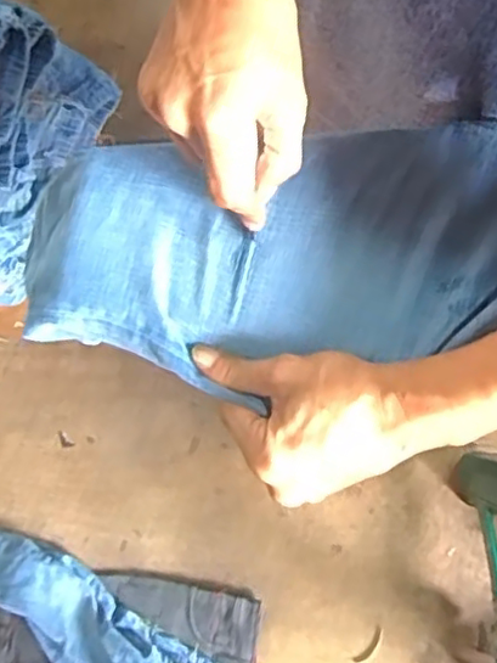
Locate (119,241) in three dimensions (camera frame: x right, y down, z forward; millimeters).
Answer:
(-80, -57, 452)

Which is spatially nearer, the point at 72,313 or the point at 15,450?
the point at 72,313

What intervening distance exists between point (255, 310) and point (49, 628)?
96.7 cm

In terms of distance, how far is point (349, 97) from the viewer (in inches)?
21.97

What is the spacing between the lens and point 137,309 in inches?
17.37

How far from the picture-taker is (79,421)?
53.14 inches

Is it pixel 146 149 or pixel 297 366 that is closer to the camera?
pixel 297 366

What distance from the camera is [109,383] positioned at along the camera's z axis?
1348mm

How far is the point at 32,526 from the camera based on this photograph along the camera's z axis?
4.359 feet

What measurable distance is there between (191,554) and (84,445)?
27.4cm

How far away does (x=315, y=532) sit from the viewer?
126.3cm

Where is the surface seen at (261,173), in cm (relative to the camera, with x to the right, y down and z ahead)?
(0.8, -8.9, 40.2)

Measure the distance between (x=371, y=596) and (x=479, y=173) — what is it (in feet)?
3.147

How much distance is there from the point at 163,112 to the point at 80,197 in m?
0.125

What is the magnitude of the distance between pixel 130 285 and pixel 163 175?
0.075 m

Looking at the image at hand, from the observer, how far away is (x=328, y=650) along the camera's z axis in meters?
1.216

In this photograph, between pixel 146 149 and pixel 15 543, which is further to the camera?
pixel 15 543

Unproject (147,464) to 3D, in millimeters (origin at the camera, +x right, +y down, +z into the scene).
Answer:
(-179, 234, 1317)

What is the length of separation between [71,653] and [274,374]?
3.212 ft

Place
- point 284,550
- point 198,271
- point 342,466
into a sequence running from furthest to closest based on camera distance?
point 284,550, point 198,271, point 342,466

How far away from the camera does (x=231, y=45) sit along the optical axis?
1.145 ft

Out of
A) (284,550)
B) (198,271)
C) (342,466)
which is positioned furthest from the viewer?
(284,550)

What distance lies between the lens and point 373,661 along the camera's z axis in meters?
1.199
